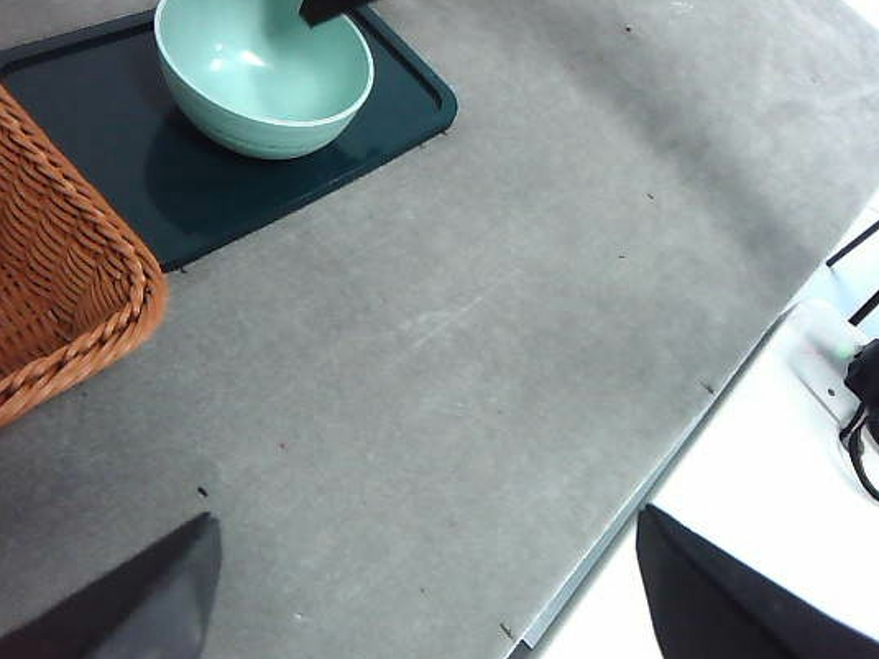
EE-frame vertical error the green bowl @ (x=266, y=82):
0.06 meters up
the dark tray @ (x=191, y=194) left/right of gripper:
left
gripper lateral delta to the green bowl @ (x=266, y=82):
0.11 meters left
